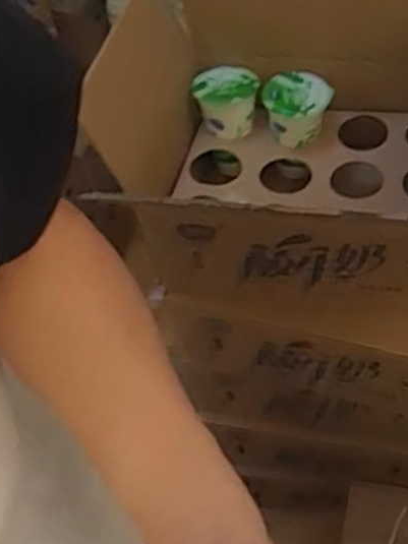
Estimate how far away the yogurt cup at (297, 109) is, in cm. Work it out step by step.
Endpoints: (296, 71), (296, 148)
Physical size ≈ 10.1 cm
Apparent size = 148 − 71 = 77 px
Focal length ≈ 730 px
Depth = focal length × physical size / apparent size = 730 × 10.1 / 77 = 95.8 cm
